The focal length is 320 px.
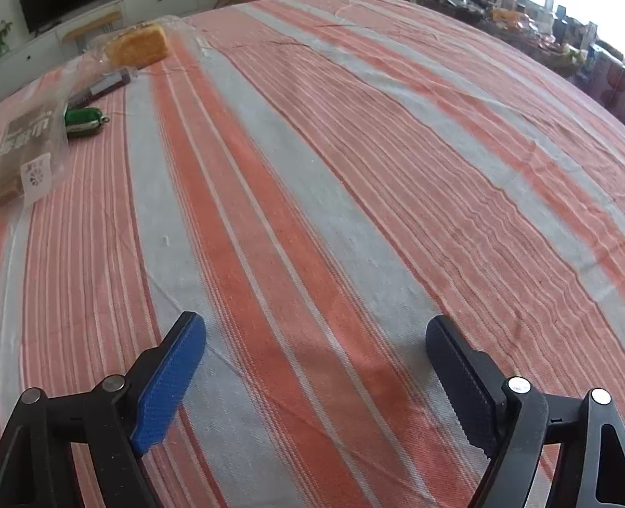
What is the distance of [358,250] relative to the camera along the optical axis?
5.61 inches

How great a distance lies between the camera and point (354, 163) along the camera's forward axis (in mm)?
175

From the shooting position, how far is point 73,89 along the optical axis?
267mm

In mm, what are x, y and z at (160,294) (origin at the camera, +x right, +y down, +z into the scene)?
(-67, 19, 129)

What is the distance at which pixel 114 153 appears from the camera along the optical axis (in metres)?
0.19

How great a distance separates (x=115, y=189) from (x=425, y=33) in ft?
1.33

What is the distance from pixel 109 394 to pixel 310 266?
0.311 ft

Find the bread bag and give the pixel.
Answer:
(28, 153)

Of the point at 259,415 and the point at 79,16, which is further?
the point at 79,16

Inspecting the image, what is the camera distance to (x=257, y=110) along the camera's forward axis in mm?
210

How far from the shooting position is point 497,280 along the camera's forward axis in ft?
0.43

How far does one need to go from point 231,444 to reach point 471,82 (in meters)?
0.33

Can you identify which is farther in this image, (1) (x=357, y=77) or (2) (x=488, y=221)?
(1) (x=357, y=77)

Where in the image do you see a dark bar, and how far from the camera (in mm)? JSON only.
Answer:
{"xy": [106, 85], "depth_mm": 237}

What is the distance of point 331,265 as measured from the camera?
138mm

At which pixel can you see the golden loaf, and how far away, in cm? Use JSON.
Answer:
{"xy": [138, 43], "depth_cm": 24.8}

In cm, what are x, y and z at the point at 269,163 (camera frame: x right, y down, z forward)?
(-2.5, -5.1, 17.6)

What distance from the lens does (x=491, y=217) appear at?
152mm

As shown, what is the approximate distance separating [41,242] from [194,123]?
5.25 inches

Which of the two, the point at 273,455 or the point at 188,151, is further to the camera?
the point at 188,151
